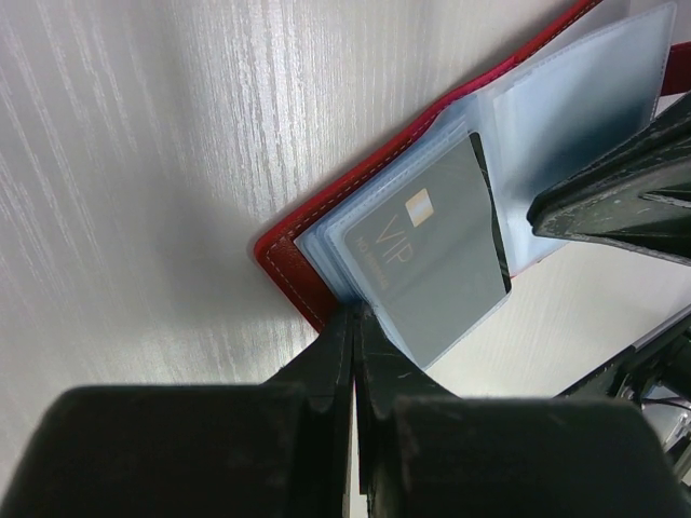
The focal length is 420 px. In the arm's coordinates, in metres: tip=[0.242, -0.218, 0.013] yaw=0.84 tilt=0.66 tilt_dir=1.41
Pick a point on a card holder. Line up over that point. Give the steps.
Card holder: pixel (500, 103)
Spot straight below the gripper: (346, 307)
Offset right in the image ≈ 0.052 m
Offset up in the image ≈ 0.067 m
Image right, in the arm's axes = (cos(yaw), sin(yaw)) = (cos(0.84), sin(0.84)) = (0.667, 0.745)
Image up, in the arm's axes = (-sin(yaw), cos(yaw)) = (-0.745, 0.667)
Move = offset right * image right + offset up * image up = 0.052 * (0.667, 0.745) + 0.067 * (-0.745, 0.667) = (-0.015, 0.083) m
New position = tip + move = (0.242, -0.218) + (-0.015, 0.083) = (0.227, -0.135) m
Length of the move = sqrt((-0.015)^2 + 0.083^2) = 0.084 m
Lined up before moving (within 0.02 m)? 0.084 >= 0.02, so no
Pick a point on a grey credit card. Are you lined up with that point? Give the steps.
Grey credit card: pixel (428, 250)
Spot straight below the gripper: (346, 307)
Offset right in the image ≈ 0.025 m
Offset up in the image ≈ 0.021 m
Image right, in the arm's axes = (cos(yaw), sin(yaw)) = (cos(0.84), sin(0.84)) = (0.667, 0.745)
Image up, in the arm's axes = (-sin(yaw), cos(yaw)) = (-0.745, 0.667)
Move = offset right * image right + offset up * image up = 0.025 * (0.667, 0.745) + 0.021 * (-0.745, 0.667) = (0.001, 0.033) m
New position = tip + move = (0.242, -0.218) + (0.001, 0.033) = (0.243, -0.185) m
Length of the move = sqrt(0.001^2 + 0.033^2) = 0.033 m
Lined up (within 0.02 m)? 0.033 >= 0.02, so no
